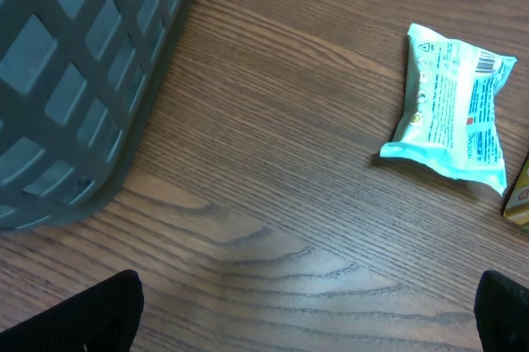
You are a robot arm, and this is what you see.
In the tool frame, the up-or-down offset from the tool line to the teal packet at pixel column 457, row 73 is 3.8 cm up.
The arm's lateral step to align the jaws with the barcode is 13.9 cm right.
The large grey plastic basket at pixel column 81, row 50 lies roughly 12.2 cm from the fingertips.
In the gripper's forward direction, the gap from the tips to the teal packet measures 17.4 cm.
The depth of the barcode is 24.0 cm.
